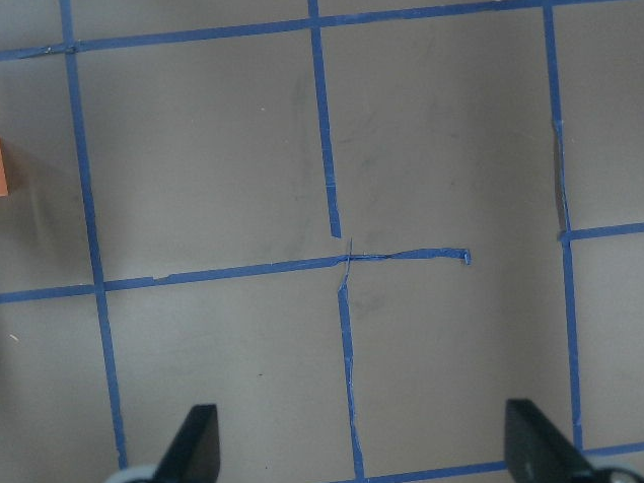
Query: Depth to the spot at pixel (x=586, y=346), please.
Result: 49.5cm
Query: What distance is the spot at pixel (x=385, y=250) from the camera at?
Result: 48.3cm
Query: How much distance separates the camera from the spot at pixel (x=263, y=363)?
Result: 48.6cm
Query: Could you estimate how far the spot at pixel (x=215, y=401) is from the camera?
Result: 48.8cm
Query: The spot at pixel (x=215, y=401) is how far from the spot at pixel (x=385, y=250)?
Result: 23.6cm
Query: depth from camera for the spot at pixel (x=411, y=45)
Result: 46.9cm
Query: So how far away from us is the spot at pixel (x=62, y=223) in this picture?
Result: 47.1cm
